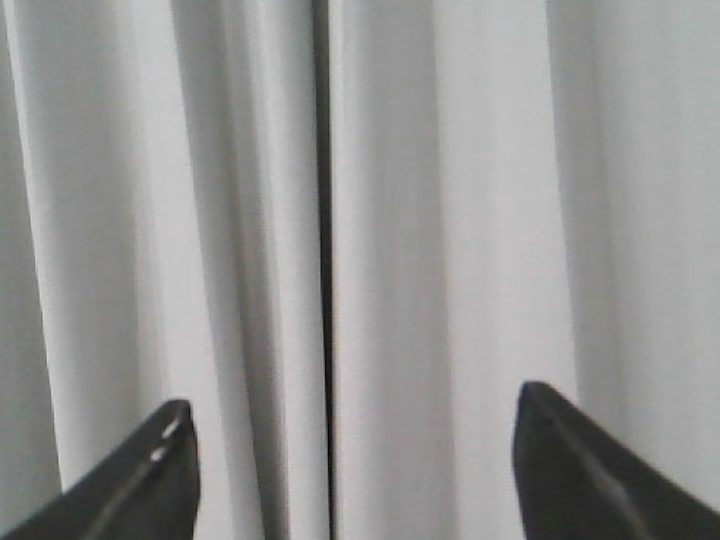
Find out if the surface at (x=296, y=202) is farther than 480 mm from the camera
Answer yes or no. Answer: Yes.
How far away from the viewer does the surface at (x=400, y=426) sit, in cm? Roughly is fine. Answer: The surface at (x=400, y=426) sits about 68 cm away.
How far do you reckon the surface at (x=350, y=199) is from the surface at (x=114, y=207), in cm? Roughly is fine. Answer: I'd say 22 cm.
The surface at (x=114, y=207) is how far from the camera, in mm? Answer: 668 mm, roughly.
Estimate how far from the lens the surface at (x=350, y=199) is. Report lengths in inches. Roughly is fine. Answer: It's about 25 in away.
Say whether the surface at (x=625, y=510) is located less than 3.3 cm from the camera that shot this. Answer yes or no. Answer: No.
